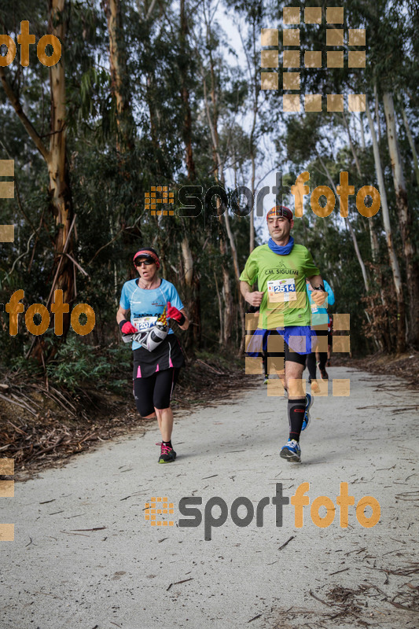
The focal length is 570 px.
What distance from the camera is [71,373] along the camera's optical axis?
293 inches

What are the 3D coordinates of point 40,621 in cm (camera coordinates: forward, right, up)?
(237, -70, -127)

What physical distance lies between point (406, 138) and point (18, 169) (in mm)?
17437

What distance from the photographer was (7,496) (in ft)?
13.9

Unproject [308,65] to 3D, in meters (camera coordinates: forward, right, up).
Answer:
(16.80, 2.90, 7.30)

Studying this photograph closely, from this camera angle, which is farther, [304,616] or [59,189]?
[59,189]

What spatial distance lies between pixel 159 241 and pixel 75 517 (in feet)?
25.8

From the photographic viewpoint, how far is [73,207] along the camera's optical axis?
856 cm

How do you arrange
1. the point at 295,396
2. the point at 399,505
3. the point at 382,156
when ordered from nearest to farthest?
the point at 399,505 → the point at 295,396 → the point at 382,156

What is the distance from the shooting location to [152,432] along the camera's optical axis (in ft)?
22.3

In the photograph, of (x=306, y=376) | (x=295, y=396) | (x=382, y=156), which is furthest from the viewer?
(x=382, y=156)

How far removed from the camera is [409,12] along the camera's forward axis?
11.1 m

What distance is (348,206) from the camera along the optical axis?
31.0 metres

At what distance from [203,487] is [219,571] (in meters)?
1.36

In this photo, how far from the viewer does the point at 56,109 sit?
333 inches

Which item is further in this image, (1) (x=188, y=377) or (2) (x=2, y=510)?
(1) (x=188, y=377)

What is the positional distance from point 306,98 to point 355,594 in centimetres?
1961

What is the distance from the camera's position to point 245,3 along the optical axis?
20828 millimetres

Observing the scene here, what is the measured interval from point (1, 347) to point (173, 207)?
4.26 m

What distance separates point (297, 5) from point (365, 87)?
10.3 ft

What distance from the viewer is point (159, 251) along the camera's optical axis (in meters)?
11.2

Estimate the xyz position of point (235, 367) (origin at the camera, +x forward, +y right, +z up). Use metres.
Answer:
(17.58, 0.80, -1.63)

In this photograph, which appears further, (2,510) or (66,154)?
(66,154)
